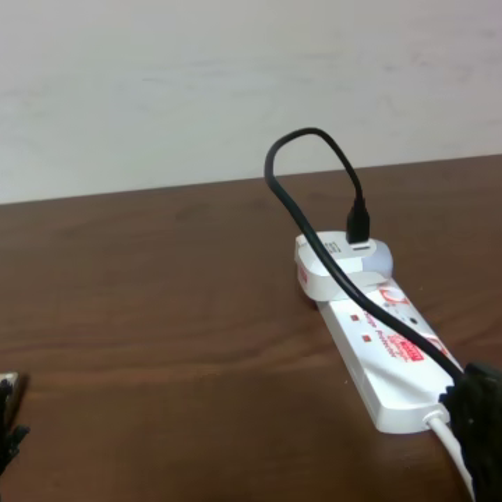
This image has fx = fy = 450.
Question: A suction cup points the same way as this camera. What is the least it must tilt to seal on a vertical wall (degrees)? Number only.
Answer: 32

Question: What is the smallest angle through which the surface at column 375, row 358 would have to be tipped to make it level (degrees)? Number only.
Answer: 10

